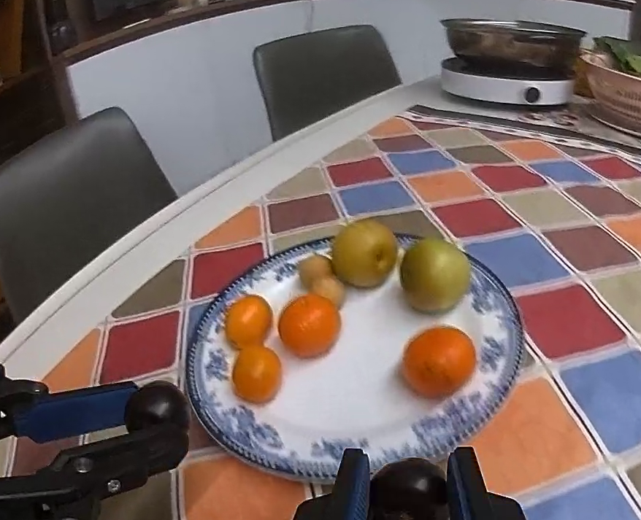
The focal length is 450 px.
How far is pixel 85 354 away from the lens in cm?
33.7

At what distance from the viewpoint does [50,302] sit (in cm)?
42.0

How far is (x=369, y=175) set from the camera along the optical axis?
1.687 feet

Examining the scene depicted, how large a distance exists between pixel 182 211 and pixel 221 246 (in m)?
0.132

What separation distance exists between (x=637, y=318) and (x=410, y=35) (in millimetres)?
1771

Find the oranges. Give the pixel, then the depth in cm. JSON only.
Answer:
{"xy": [439, 361], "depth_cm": 22.5}

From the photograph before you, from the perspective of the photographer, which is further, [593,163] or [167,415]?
[593,163]

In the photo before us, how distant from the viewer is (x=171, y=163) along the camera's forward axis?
109.0 centimetres

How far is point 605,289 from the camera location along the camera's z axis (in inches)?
11.58

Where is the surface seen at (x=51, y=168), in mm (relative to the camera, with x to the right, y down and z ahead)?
(-522, -195, 746)

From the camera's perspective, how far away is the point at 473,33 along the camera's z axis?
66.6cm

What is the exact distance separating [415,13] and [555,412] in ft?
6.261

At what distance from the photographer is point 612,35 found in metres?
1.363

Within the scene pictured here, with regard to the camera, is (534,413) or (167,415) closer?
(167,415)

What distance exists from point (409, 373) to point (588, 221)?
0.879 feet

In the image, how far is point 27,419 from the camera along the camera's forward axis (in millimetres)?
136

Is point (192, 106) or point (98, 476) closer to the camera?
point (98, 476)

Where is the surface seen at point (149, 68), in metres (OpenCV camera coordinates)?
(-0.423, -0.466, 0.960)
